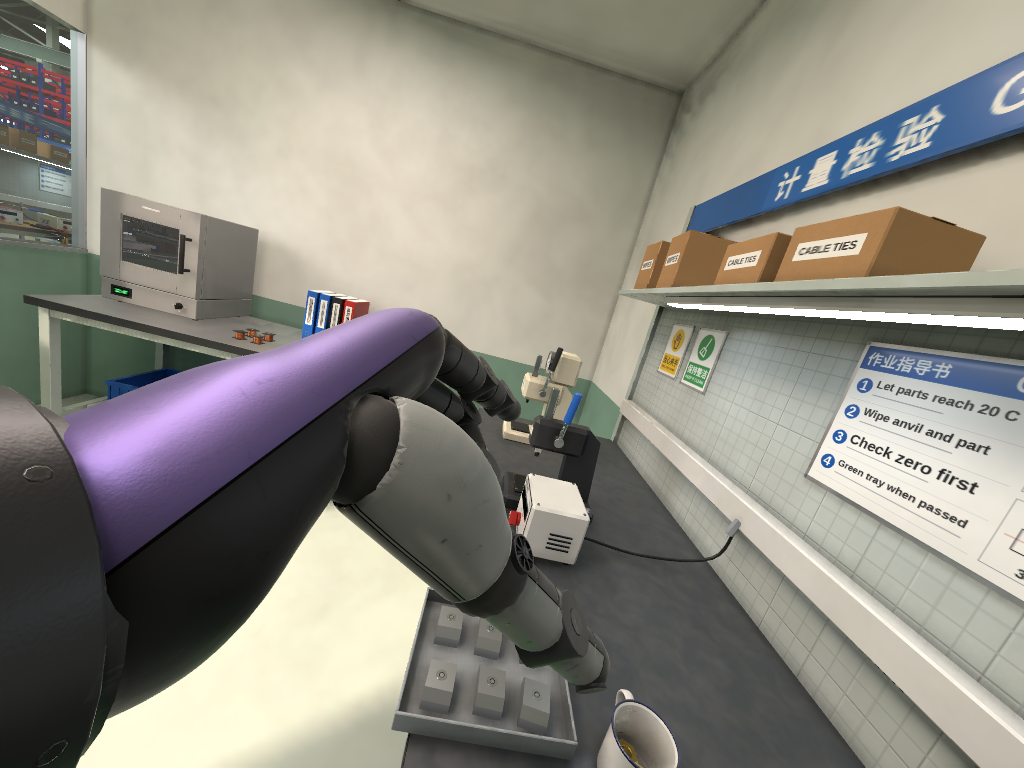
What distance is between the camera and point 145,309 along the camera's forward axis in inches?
80.61

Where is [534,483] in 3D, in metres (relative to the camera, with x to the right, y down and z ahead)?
(0.058, 0.256, 0.948)

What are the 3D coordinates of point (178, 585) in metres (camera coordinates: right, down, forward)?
(-0.064, 0.039, 0.071)

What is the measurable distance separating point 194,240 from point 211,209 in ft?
2.15

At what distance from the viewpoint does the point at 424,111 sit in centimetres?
229.4

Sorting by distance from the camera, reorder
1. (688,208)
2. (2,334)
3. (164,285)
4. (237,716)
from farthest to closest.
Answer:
(2,334) → (164,285) → (688,208) → (237,716)

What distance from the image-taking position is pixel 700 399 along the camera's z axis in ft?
4.24

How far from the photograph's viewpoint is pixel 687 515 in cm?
120.7

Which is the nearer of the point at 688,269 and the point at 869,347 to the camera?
the point at 869,347

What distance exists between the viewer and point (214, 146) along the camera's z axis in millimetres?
2312

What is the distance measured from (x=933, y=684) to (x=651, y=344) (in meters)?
1.43

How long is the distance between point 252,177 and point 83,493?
309.4 cm

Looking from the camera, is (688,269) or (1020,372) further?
(688,269)

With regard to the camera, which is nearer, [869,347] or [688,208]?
[869,347]

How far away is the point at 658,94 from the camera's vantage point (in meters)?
2.30

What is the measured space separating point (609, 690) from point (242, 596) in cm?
73.8

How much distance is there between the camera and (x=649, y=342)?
1.80 m

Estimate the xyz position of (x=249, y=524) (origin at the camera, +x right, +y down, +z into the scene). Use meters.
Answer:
(-0.057, 0.031, 0.081)

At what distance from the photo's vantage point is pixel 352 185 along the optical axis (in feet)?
7.81

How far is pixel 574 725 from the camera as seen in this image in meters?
0.52

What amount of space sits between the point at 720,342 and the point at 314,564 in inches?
78.07

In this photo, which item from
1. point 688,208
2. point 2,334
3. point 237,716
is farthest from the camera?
point 2,334

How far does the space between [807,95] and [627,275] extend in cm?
135.5
